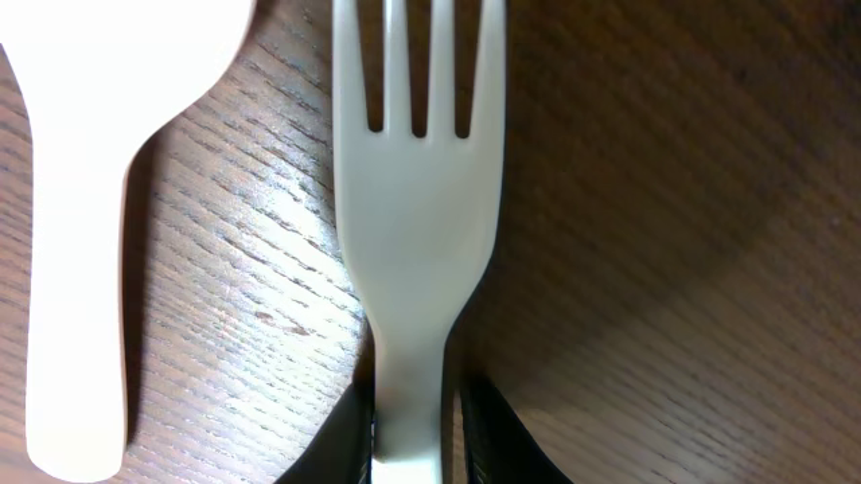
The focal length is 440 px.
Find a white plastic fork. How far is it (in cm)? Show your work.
Position in the image: (417, 183)
Edge pixels: (341, 242), (493, 242)
Size in pixels = 493 - 341 = 152 px
True size ≈ 2.5 cm
Distance from the camera = focal length · true size / size in pixels = 440 · 2.5 / 152 = 7.2 cm
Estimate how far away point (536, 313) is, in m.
0.084
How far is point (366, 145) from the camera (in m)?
0.066
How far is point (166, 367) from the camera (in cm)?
9.9
